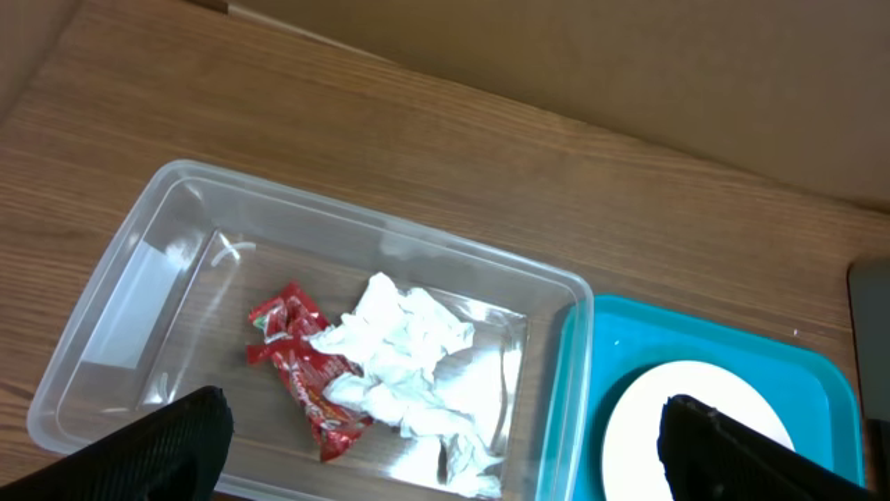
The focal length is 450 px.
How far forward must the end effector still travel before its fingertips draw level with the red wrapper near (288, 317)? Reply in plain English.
0.224 meters.

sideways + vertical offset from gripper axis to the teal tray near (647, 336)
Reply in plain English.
To line the gripper up with the teal tray near (647, 336) in its own frame, it should move 0.194 meters to the right and 0.191 meters down.

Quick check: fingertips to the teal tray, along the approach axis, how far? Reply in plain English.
0.284 meters or so.

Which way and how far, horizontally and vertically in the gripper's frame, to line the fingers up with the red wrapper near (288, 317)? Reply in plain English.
It's 0.124 meters to the left and 0.130 meters down.

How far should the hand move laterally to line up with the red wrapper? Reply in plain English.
Around 0.124 meters to the left.

